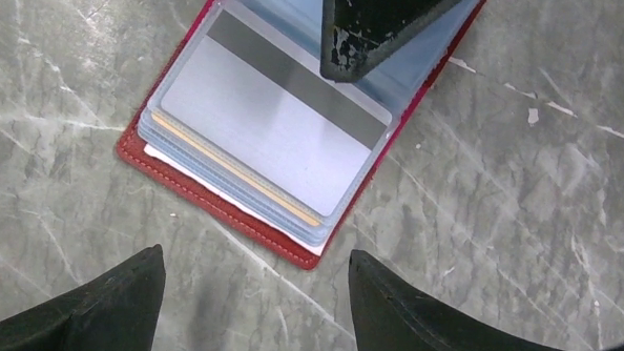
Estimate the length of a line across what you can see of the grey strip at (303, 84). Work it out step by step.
Physical span ≈ 8.5 cm
Edge pixels: (214, 21), (379, 137)
Span in the image = √((379 − 214)² + (137 − 21)²) = 202 px
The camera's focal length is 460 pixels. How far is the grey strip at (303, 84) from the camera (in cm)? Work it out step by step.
Depth = focal length × physical span / span in the image = 460 × 8.5 / 202 = 19.4 cm
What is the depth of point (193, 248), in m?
0.210
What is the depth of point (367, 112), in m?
0.198
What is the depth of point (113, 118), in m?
0.200
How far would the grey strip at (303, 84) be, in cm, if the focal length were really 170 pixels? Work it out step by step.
Depth = focal length × physical span / span in the image = 170 × 8.5 / 202 = 7.2 cm
